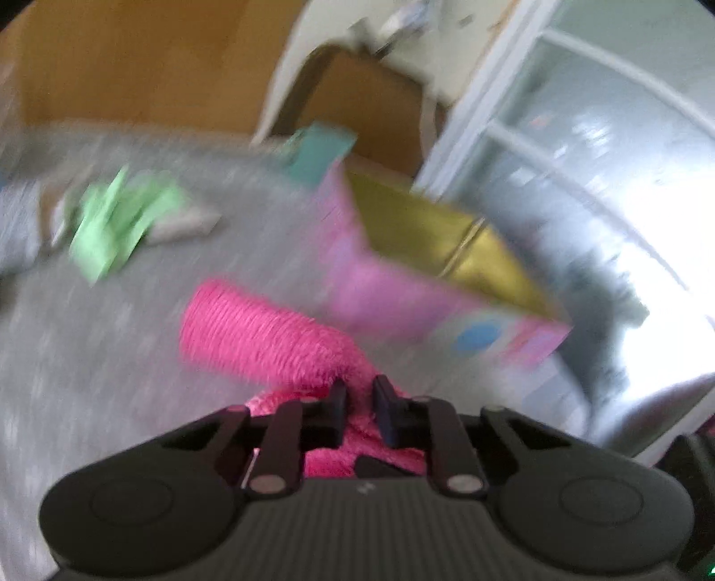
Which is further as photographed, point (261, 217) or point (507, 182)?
point (507, 182)

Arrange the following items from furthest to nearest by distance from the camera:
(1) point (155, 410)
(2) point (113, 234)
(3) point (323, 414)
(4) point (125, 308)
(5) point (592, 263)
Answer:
(5) point (592, 263)
(2) point (113, 234)
(4) point (125, 308)
(1) point (155, 410)
(3) point (323, 414)

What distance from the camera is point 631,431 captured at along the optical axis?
1.324 feet

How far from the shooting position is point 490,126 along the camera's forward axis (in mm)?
546

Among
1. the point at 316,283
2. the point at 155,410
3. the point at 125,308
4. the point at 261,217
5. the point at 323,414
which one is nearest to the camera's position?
the point at 323,414

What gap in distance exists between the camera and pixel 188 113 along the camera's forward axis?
34.0 centimetres

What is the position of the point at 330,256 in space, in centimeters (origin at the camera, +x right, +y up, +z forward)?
(-3.0, 4.1, 28.3)

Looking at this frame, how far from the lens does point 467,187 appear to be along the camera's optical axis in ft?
2.00

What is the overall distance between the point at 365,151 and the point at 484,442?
20.86 inches

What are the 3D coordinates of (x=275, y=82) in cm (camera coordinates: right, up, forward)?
(-12.5, 30.8, 37.4)

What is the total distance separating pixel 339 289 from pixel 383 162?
1.334 feet

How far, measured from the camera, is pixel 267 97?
38.6cm

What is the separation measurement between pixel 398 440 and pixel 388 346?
170 millimetres

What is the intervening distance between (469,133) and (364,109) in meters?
0.24

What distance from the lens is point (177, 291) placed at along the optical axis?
0.701 ft

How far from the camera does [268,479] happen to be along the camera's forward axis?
0.197ft

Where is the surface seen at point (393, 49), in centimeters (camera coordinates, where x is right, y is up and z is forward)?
(4.5, 41.0, 41.7)

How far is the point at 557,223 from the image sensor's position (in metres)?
0.49

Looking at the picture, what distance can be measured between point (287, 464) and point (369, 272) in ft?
0.52

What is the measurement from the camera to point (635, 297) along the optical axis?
40.1 cm

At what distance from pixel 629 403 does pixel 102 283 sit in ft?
2.29

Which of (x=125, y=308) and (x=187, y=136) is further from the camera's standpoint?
(x=187, y=136)

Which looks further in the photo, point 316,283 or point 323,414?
point 316,283
